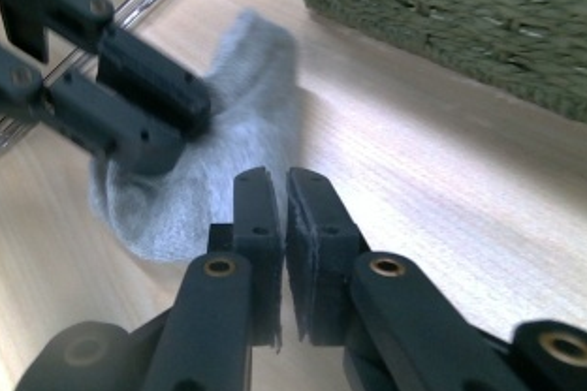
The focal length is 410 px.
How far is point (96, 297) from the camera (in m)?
0.157
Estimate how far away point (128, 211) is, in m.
0.140
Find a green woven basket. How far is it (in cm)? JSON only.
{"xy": [523, 17], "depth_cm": 11.0}
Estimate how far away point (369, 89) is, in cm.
15.5
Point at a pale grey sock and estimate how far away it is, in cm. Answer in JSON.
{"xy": [158, 209], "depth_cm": 13.1}
